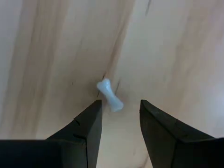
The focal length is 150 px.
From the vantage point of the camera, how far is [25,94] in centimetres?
10.5

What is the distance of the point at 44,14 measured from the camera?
0.10m

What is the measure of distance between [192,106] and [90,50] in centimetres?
9.4

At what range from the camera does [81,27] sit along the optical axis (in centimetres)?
10.6

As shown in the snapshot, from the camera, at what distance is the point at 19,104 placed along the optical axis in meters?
0.10

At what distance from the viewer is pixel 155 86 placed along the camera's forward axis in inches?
4.68

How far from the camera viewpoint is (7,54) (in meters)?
0.10

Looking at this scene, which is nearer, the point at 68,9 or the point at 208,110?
the point at 68,9

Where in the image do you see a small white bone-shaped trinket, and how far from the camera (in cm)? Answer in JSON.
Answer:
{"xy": [110, 95], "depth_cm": 11.2}

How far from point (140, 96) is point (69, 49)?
62 millimetres

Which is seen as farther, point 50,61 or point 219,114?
point 219,114

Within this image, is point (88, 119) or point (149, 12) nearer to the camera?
point (88, 119)

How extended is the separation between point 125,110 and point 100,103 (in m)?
0.03

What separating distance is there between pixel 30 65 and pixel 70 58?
28mm

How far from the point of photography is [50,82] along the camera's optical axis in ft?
0.35

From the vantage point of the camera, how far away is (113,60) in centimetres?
11.2

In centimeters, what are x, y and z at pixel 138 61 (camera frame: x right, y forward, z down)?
(1.9, 11.5, -1.7)

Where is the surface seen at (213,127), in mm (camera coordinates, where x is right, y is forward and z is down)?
(87, 131, 38)
